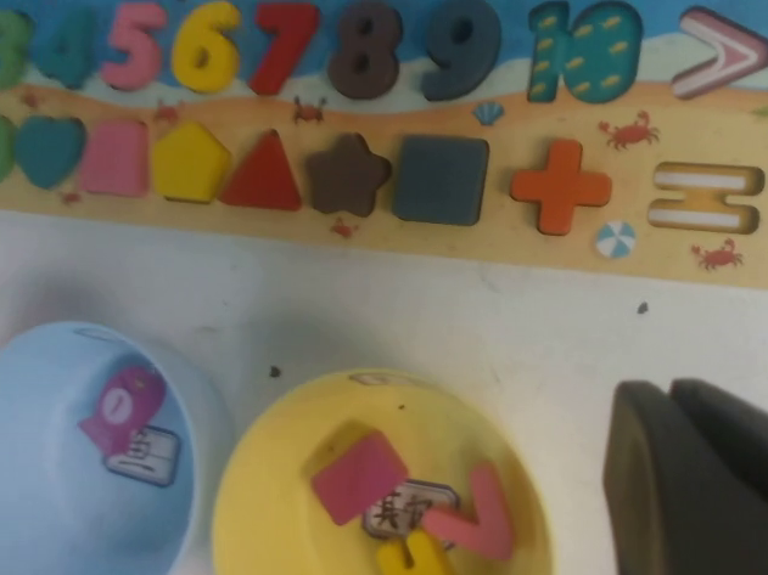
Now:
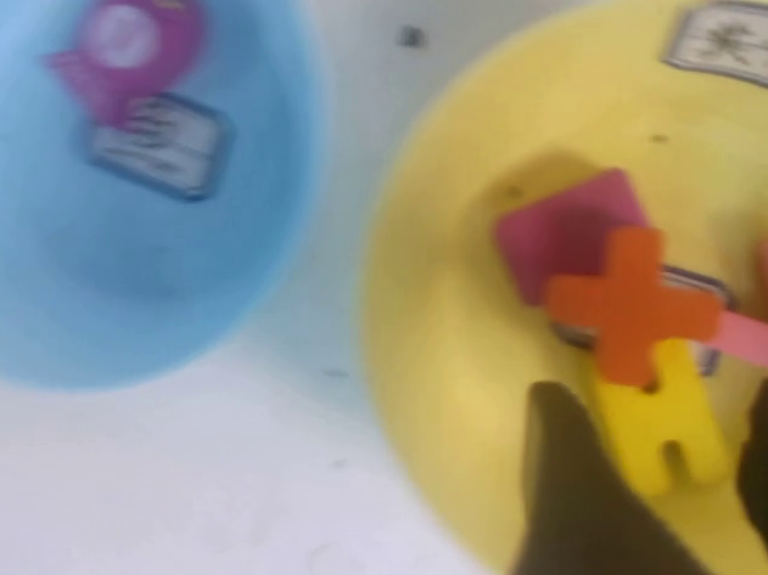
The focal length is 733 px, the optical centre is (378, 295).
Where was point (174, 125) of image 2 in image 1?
[150, 444]
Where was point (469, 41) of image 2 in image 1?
[301, 369]
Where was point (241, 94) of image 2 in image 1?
[185, 418]
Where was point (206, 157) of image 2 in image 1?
[168, 459]
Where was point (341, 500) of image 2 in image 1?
out of view
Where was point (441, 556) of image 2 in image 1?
out of view
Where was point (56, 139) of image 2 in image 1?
[92, 460]
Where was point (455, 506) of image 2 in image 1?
out of view
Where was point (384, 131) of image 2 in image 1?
hidden
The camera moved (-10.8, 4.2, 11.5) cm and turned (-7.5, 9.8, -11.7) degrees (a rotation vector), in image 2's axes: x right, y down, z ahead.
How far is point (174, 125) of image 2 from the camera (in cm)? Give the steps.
In image 1: (150, 444)
Lens distortion: small
Corrected for the turn = (150, 444) rotated by (7.5, -9.8, 11.7) degrees = (-9, 289)
Shift in x = -9 - 174 = -183 px
Pixels from centre = -9 - 378 = -387 px
Depth = (focal length * move right - pixels from centre * move ahead) / shift = (733 * (-10.8) - (-387) * 11.5) / (-183) = (-7916.4 - (-4450.5)) / (-183) = -3465.9 / (-183) = 18.9 cm
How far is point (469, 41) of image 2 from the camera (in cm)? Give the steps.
In image 1: (301, 369)
Lens distortion: small
Corrected for the turn = (301, 369) rotated by (7.5, -9.8, 11.7) degrees = (168, 243)
Shift in x = 168 - 469 = -301 px
Pixels from centre = 168 - 378 = -210 px
Depth = (focal length * move right - pixels from centre * move ahead) / shift = (733 * (-10.8) - (-210) * 11.5) / (-301) = (-7916.4 - (-2415)) / (-301) = -5501.4 / (-301) = 18.3 cm
